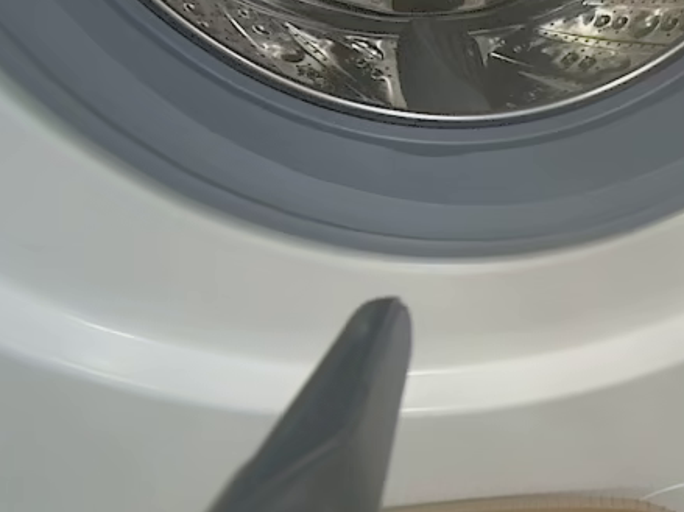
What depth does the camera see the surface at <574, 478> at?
401 mm

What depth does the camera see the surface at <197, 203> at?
272 mm

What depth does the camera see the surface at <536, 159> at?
302 mm

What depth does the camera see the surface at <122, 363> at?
314 mm

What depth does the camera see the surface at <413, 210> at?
288 mm

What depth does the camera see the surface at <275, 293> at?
306 mm

